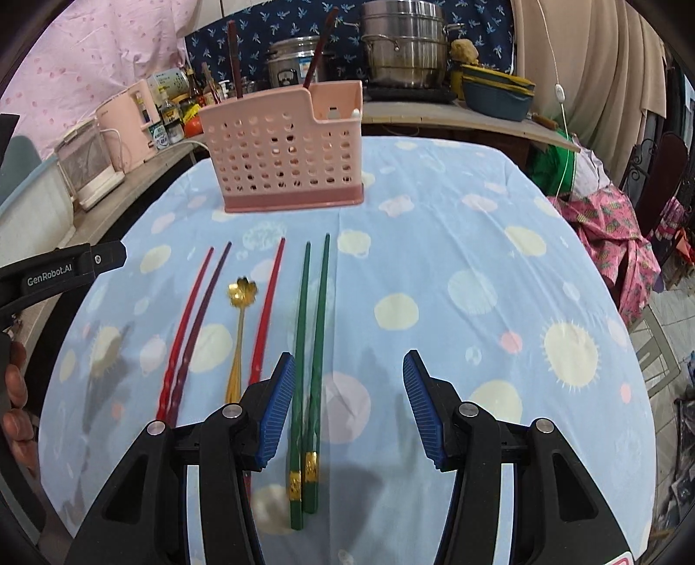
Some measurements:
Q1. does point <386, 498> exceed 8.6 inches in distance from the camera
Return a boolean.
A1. False

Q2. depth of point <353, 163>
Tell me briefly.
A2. In camera coordinates, point <353, 163> has a depth of 27.8 centimetres.

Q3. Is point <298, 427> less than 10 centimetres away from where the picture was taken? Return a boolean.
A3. False

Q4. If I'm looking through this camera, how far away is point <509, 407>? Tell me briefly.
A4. The camera sees point <509, 407> at a depth of 14.8 centimetres.

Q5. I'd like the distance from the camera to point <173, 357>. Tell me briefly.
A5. Point <173, 357> lies at roughly 19.0 centimetres from the camera.

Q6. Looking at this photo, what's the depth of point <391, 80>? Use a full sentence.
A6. Relative to the camera, point <391, 80> sits at a depth of 63.0 centimetres.

